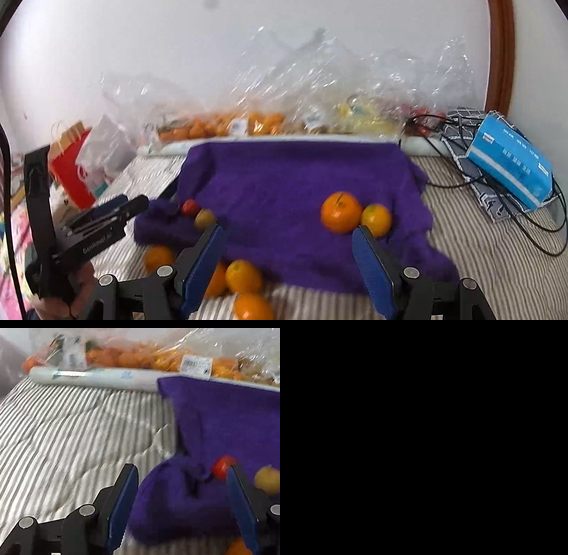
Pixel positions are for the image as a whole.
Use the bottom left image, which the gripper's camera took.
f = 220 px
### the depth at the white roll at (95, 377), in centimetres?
Roughly 31.5 centimetres from the viewpoint.

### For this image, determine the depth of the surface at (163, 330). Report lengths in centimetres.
Maybe 36.7 centimetres.

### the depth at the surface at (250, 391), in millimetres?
Depth: 276 millimetres.

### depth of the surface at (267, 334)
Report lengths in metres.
Roughly 0.326 metres.

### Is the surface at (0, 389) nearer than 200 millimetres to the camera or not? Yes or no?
no

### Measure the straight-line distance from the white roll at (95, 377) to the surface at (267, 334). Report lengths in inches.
Around 13.1 inches, point to point.

